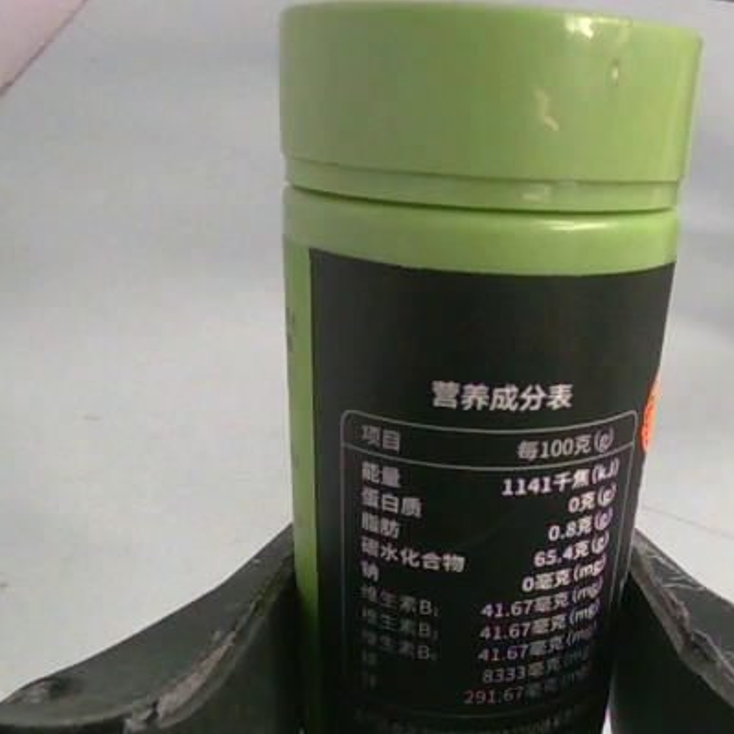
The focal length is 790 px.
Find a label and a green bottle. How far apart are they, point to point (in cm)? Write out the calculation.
Label: pixel (484, 374), depth ≈ 8.5 cm
Green bottle: pixel (490, 118), depth ≈ 7.6 cm
Gap in the image plane ≈ 2.4 cm
Depth gap = 8.5 - 7.6 = 0.9 cm
Straight-line distance = sqrt(gap in the image plane^2 + depth gap^2) = sqrt(2.4^2 + 0.9^2) = 2.6 cm
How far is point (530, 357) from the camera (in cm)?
8.5
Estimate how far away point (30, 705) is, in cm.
6.6
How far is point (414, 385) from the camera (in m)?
0.086
